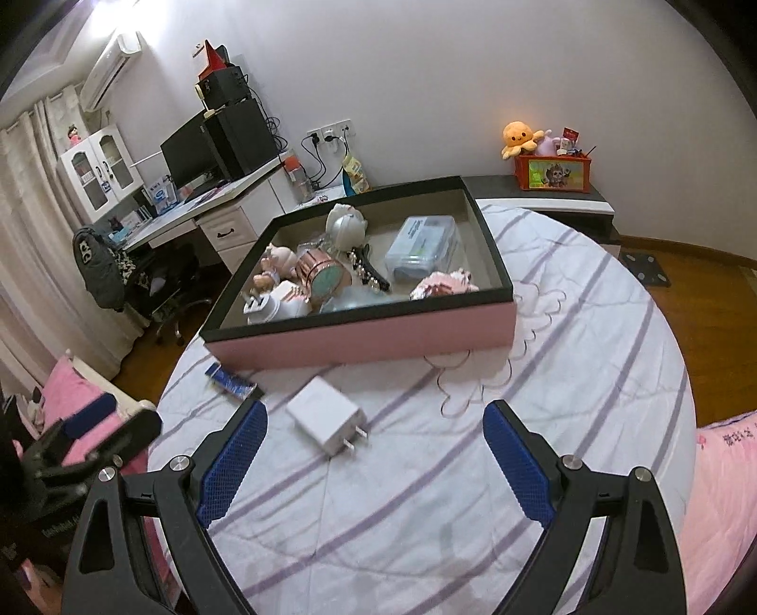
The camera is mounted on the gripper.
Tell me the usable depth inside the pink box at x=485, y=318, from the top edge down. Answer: 2.0 inches
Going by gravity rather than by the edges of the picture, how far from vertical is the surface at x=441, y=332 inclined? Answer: 2 degrees
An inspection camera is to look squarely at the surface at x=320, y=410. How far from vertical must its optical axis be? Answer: 1 degree
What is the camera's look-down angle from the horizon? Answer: 41 degrees
